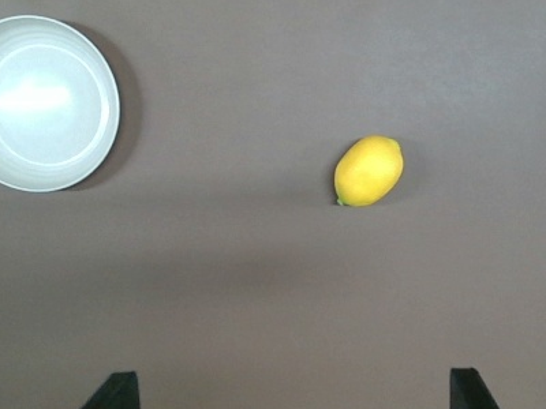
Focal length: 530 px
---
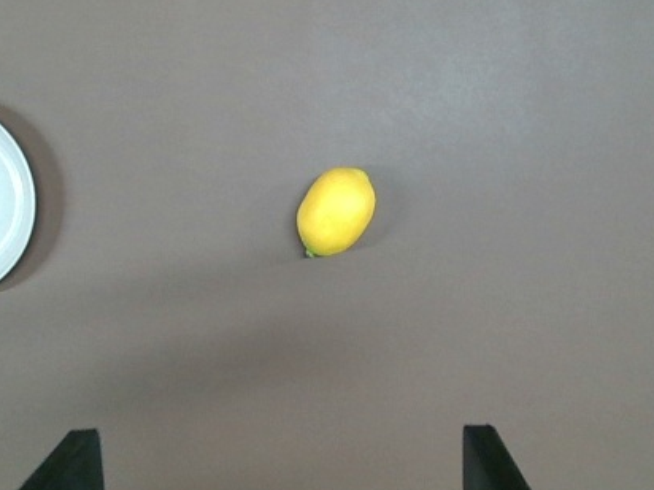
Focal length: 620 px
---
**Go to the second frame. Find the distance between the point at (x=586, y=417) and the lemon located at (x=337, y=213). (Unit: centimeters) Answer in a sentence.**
The distance separating the point at (x=586, y=417) and the lemon located at (x=337, y=213) is roughly 33.0 cm.

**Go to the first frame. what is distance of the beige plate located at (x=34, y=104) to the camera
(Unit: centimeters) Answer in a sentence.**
The estimated depth of the beige plate located at (x=34, y=104) from the camera is 63.8 cm.

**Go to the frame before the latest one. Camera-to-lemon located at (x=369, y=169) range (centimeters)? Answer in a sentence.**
The distance between the lens and the lemon located at (x=369, y=169) is 55.1 cm.

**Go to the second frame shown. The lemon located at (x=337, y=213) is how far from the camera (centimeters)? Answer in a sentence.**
Measured from the camera, the lemon located at (x=337, y=213) is 54.1 cm away.

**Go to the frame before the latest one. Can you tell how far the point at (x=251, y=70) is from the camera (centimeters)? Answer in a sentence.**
Relative to the camera, the point at (x=251, y=70) sits at a depth of 60.8 cm.

